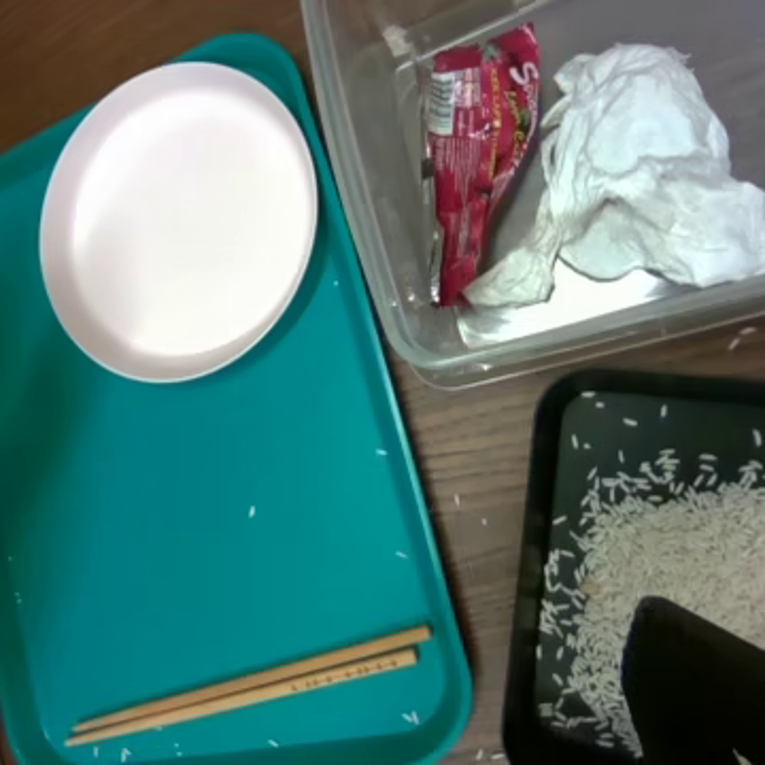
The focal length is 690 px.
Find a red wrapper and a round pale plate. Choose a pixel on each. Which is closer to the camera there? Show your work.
Red wrapper: pixel (479, 158), depth ≈ 32.9 cm
Round pale plate: pixel (181, 219), depth ≈ 41.6 cm
Depths: 32.9 < 41.6
Closer: red wrapper
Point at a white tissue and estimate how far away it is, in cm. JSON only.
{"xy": [638, 158], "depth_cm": 28.4}
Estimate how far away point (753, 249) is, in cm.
28.7
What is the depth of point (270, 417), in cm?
39.1
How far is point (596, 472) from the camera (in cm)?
32.4
